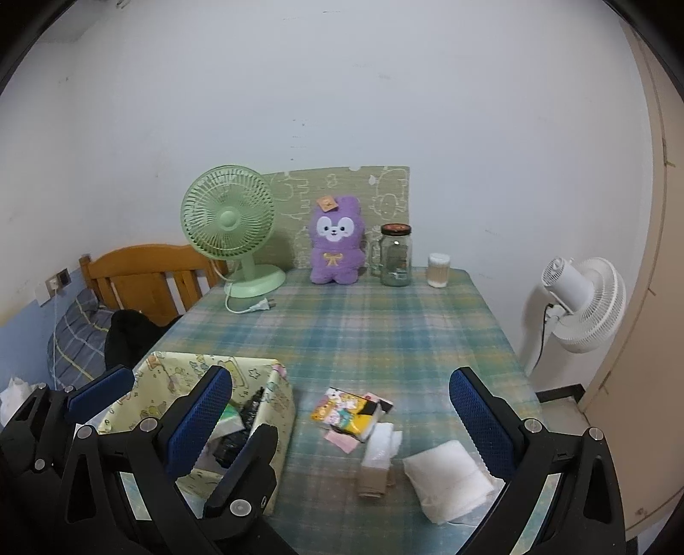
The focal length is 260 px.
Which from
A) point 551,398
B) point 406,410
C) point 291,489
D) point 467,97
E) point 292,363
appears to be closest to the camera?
point 291,489

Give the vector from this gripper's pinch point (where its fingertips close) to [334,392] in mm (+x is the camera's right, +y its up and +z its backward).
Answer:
(-9, -90, -189)

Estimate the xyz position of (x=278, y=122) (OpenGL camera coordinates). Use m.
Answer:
(-0.163, 0.451, -0.573)

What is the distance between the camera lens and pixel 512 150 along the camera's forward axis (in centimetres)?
52.2

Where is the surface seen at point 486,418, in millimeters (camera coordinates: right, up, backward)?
(51, -44, -74)

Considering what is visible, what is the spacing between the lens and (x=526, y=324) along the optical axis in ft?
2.498

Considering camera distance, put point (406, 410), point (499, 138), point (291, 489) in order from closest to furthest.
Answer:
point (291, 489), point (406, 410), point (499, 138)

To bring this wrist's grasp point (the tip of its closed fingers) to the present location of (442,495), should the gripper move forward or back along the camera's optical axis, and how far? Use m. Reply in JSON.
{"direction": "forward", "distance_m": 0.056}

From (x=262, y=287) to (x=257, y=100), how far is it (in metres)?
0.518

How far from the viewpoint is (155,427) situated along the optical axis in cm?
6.1

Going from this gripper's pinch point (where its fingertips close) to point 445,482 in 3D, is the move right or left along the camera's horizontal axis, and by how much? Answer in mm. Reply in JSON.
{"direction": "right", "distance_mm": 105}

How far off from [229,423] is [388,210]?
0.605 metres

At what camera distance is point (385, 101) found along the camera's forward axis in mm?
521

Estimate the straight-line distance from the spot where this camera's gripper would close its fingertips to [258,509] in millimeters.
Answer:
80

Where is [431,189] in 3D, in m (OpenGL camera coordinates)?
(0.237, 0.271, -0.618)

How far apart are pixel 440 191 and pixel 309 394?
22.66 inches

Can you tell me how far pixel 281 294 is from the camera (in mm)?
633

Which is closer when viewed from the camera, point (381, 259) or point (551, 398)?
point (381, 259)

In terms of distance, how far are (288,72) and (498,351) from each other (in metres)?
0.801

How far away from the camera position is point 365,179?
63.2 cm

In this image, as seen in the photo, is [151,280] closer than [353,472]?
No

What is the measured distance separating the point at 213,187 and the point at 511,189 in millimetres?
748

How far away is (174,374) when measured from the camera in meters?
0.302

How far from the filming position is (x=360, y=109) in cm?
54.0

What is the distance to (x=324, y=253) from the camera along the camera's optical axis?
0.632 m

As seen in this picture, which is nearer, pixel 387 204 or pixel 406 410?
pixel 406 410

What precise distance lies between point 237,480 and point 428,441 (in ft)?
0.892
